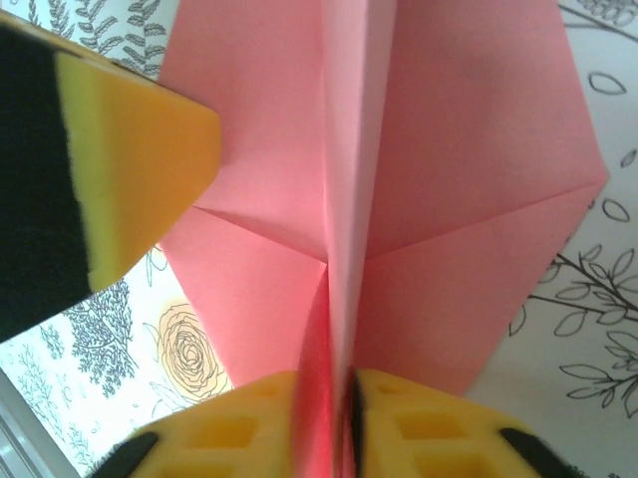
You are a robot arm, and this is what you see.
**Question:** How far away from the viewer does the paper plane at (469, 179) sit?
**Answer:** 8.4 cm

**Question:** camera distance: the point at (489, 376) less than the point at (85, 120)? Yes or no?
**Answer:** no

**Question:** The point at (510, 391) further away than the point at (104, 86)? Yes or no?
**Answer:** yes

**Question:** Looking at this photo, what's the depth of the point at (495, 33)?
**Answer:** 7.8 cm

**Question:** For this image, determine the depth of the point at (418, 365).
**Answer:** 9.5 cm

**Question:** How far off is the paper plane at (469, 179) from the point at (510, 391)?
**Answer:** 4.8 cm

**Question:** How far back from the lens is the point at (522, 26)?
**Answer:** 7.6 cm

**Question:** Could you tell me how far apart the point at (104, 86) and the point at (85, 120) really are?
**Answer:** 0.5 cm

